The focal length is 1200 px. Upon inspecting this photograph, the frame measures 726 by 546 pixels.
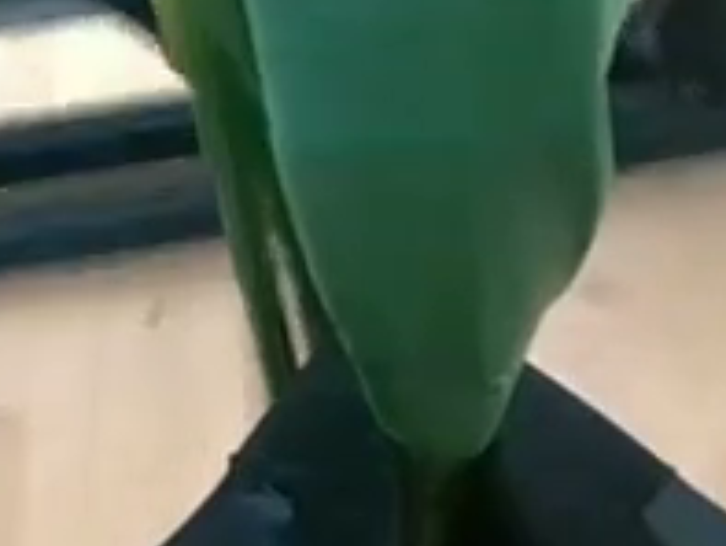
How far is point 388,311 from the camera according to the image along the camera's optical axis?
0.076m

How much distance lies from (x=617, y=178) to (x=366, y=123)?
0.376 m

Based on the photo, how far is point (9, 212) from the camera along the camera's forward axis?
41.6 cm

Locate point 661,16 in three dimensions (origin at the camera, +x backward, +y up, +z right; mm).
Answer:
(-427, 93, 107)

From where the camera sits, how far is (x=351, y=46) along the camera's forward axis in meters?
0.064

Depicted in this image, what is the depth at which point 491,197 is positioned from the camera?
71 mm

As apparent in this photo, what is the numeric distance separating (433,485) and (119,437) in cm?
28.0

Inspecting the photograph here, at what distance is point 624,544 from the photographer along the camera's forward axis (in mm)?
67

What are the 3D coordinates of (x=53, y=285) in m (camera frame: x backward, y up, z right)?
(-0.407, -0.004, -0.107)

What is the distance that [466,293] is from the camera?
0.245 feet

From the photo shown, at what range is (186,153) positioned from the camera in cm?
43.6

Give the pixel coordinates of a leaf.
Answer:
[392, 38]

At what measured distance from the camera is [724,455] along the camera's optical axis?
332 millimetres
